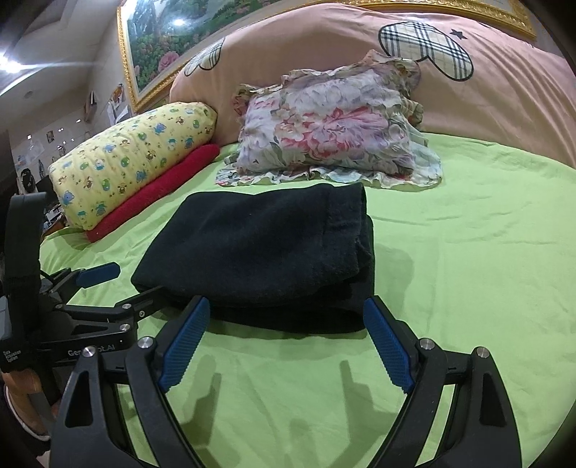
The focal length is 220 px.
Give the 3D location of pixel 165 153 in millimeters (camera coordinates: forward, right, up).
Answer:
(481, -313, 218)

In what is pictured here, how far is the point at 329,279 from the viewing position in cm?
14.4

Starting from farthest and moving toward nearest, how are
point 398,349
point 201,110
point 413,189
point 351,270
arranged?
point 201,110 → point 413,189 → point 351,270 → point 398,349

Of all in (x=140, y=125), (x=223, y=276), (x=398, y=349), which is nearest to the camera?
(x=398, y=349)

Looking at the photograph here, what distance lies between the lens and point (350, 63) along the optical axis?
1.058ft

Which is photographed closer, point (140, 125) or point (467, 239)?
point (467, 239)

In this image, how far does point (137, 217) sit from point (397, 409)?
56.4 cm

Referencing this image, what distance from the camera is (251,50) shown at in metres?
0.387

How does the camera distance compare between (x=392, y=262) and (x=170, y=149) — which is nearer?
(x=392, y=262)

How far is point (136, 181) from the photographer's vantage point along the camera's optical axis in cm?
43.9

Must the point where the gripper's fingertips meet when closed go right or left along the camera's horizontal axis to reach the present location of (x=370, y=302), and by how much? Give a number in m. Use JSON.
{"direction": "right", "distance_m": 0.042}

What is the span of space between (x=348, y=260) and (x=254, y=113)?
1.429ft

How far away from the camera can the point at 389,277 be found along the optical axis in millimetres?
191

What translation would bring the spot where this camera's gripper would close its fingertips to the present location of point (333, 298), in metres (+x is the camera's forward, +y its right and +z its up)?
(0.023, 0.032, -0.007)

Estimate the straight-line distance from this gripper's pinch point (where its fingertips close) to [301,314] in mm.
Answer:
47

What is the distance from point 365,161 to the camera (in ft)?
1.071

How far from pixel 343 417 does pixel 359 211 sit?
0.156 metres

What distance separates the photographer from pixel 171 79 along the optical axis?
769 millimetres

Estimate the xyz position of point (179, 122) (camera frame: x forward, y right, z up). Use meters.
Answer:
(0.489, -0.291, 0.313)

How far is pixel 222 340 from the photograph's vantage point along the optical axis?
0.581 ft

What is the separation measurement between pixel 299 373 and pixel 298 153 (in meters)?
0.340

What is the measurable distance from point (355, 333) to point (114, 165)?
56.2 cm

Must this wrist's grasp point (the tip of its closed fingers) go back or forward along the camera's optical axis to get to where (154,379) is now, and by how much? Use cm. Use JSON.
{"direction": "back", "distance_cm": 7.7}

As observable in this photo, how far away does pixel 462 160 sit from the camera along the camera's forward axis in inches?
11.17

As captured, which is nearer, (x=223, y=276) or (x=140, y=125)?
(x=223, y=276)

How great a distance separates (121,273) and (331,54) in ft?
1.814

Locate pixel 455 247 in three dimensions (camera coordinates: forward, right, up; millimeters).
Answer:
(184, 179, -10)
